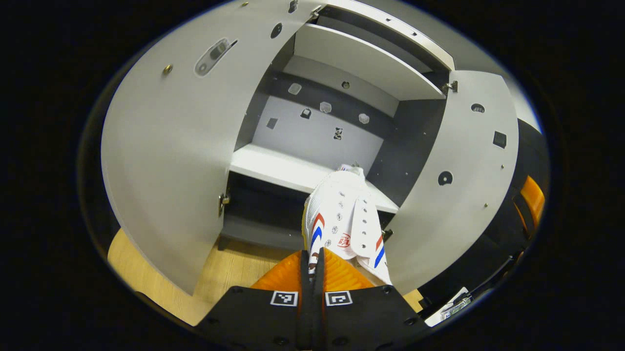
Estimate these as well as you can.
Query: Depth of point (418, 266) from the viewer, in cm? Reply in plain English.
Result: 27.3 cm from the camera.
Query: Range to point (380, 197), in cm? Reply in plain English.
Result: Its depth is about 46.5 cm.
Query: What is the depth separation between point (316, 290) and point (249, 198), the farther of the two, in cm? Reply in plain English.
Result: 45.7 cm, approximately.
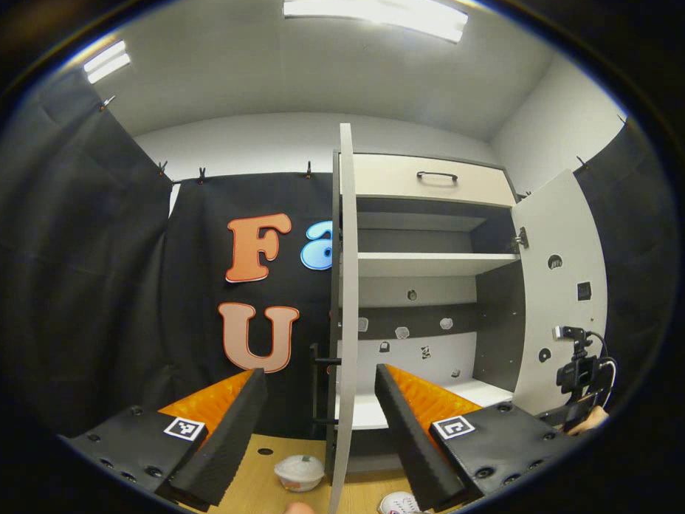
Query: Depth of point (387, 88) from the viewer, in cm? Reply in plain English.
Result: 150.3 cm from the camera.
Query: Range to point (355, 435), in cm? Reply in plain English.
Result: Its depth is about 39.4 cm.
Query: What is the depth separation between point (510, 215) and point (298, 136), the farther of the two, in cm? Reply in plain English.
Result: 109.5 cm, approximately.
